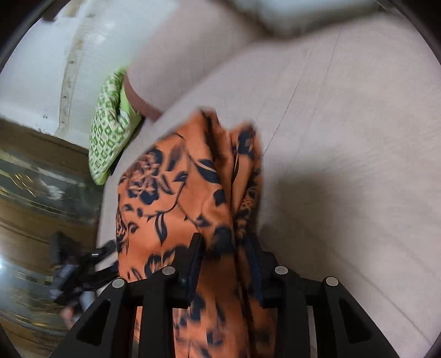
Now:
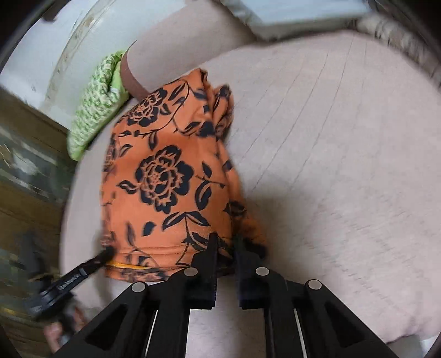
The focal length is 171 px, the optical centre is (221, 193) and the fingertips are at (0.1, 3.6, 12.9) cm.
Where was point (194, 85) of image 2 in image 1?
[196, 153]
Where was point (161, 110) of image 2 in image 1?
[161, 184]
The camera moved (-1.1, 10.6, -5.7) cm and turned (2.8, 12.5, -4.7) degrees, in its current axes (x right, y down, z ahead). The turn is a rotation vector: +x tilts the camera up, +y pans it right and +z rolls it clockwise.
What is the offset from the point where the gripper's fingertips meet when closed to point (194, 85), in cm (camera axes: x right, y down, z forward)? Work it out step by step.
Same point in image 1: (196, 153)
Lens distortion: too large to triangulate
Depth ≈ 17.9 cm
Right of the camera ≈ -3.4 cm
Down from the camera ≈ -13.4 cm
From the fingertips = (right, down, depth) - fingertips = (-3.4, -13.4, 17.9) - (0.1, 3.6, 12.9) = (-3.5, -17.0, 5.0) cm
Between the fingers? no
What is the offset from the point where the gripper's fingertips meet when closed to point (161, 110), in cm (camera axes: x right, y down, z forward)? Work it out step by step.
Same point in image 1: (161, 184)
Lens distortion: too large to triangulate
Depth ≈ 19.4 cm
Right of the camera ≈ -7.9 cm
Down from the camera ≈ -10.9 cm
From the fingertips = (right, down, depth) - fingertips = (-7.9, -10.9, 19.4) - (0.1, 3.6, 12.9) = (-8.0, -14.5, 6.5) cm
Between the fingers? no
